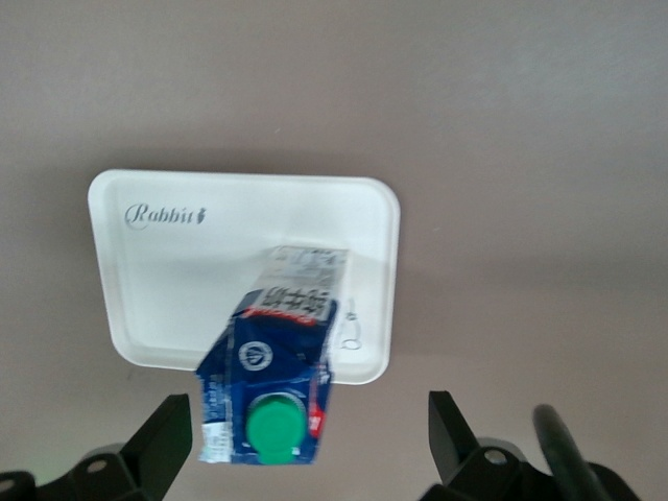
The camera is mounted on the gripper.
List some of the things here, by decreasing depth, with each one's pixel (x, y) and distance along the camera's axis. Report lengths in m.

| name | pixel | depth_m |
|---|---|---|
| white plastic tray | [177, 253] | 0.415 |
| blue milk carton | [266, 379] | 0.218 |

